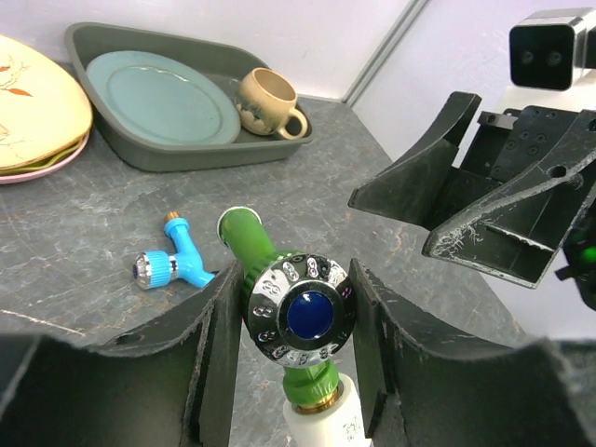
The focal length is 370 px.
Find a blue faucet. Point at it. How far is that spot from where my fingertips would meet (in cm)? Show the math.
Where the fingertips would meet: pixel (299, 270), depth: about 14.9 cm
Blue faucet: pixel (155, 269), depth: about 36.1 cm
Forward = object depth - fingertip depth = 36.1 - 14.9 = 21.2 cm
Right of the fingertips: about -14.4 cm
Down from the fingertips: about 2.6 cm
Total distance = sqrt(forward^2 + right^2 + down^2) = sqrt(21.2^2 + (-14.4)^2 + 2.6^2) = 25.8 cm
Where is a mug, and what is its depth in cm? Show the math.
Pixel: (265, 100)
Edge pixels: (253, 70), (279, 134)
Size in pixels = sqrt((279 - 253)^2 + (134 - 70)^2) = 69 px
Actual size: about 11.1 cm
Distance from the camera = focal length * actual size / size in pixels = 370 * 11.1 / 69 = 59.5 cm
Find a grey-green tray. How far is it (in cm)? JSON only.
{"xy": [224, 64], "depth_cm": 68.6}
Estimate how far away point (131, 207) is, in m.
0.432
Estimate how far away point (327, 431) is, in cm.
16.2
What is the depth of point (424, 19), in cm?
81.8
